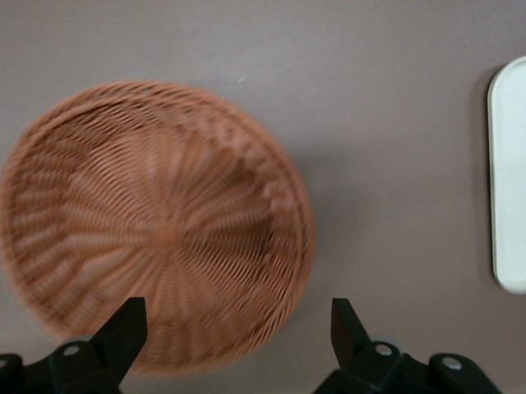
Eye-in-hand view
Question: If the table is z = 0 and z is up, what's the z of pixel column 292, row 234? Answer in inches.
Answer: It's 1.6 inches up.

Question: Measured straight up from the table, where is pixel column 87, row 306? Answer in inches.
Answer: It's 0.9 inches up.

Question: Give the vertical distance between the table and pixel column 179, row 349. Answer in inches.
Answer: It's 1.4 inches up.

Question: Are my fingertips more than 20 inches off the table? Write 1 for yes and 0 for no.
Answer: 0

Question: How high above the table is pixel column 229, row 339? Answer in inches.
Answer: Its height is 1.6 inches.

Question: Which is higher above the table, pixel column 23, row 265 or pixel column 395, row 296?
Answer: It's pixel column 23, row 265.

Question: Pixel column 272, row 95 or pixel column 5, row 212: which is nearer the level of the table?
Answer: Pixel column 272, row 95 is lower.

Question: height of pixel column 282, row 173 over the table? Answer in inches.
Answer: It's 2.0 inches up.

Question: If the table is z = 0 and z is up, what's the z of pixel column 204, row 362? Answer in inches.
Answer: It's 2.0 inches up.

